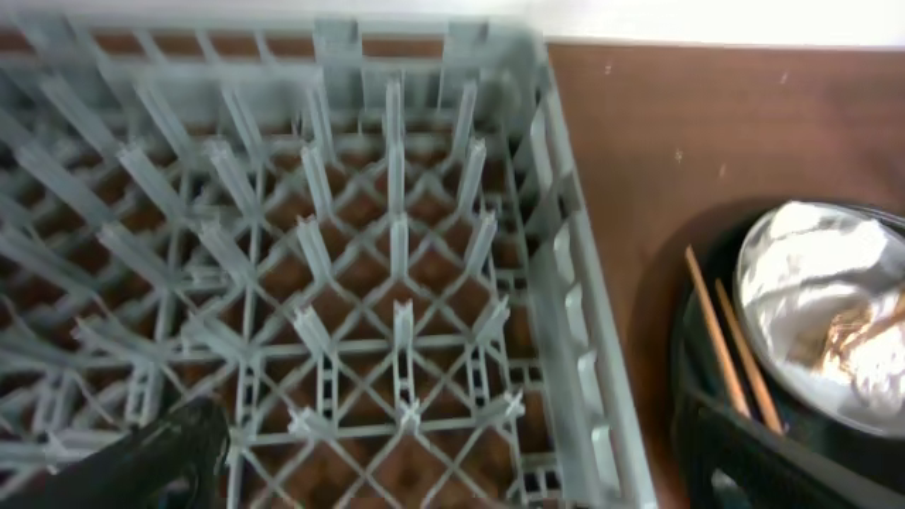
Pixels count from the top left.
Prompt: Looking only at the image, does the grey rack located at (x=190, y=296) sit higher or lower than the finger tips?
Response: higher

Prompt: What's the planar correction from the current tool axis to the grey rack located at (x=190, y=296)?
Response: left: 18.4 centimeters, then down: 9.4 centimeters

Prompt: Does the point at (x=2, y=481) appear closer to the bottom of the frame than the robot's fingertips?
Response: yes

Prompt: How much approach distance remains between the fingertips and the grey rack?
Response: roughly 20.2 centimeters

